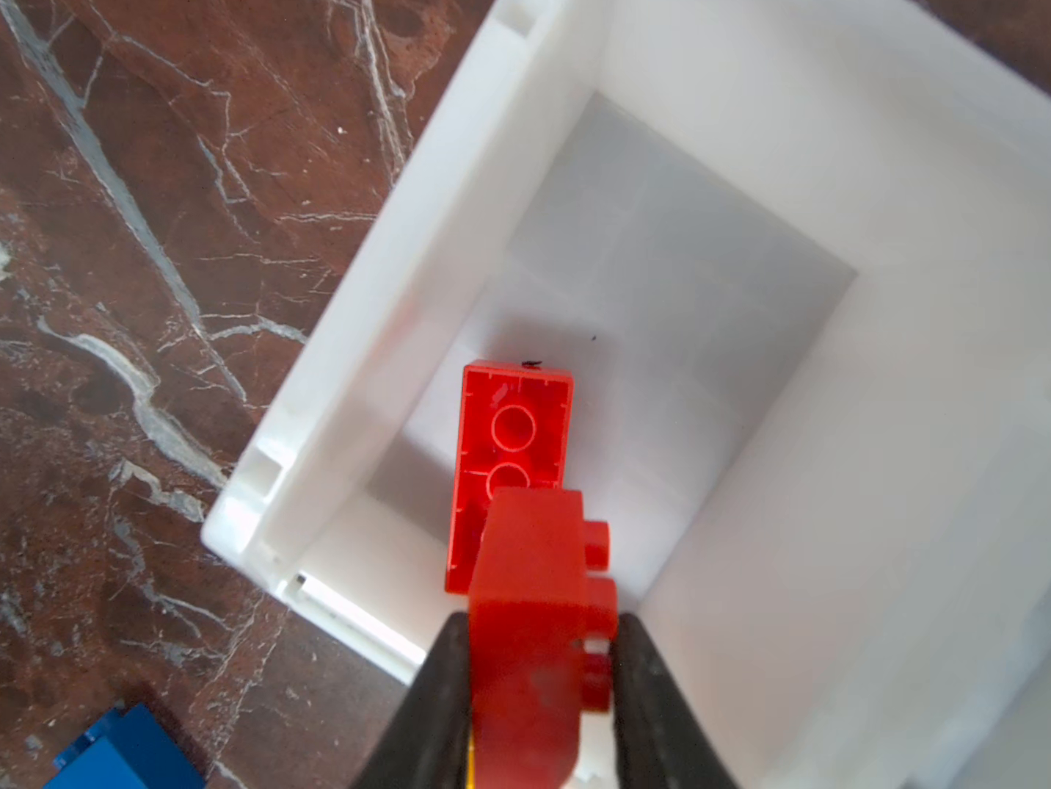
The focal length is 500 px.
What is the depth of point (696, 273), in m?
0.160
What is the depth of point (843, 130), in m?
0.104
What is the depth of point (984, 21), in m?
0.153
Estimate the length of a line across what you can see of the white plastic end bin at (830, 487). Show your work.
Actual span: about 13.1 cm
Opposite edges: (405, 169), (1036, 602)
Span in pixels = sqrt((1036 - 405)^2 + (602 - 169)^2) = 765 px
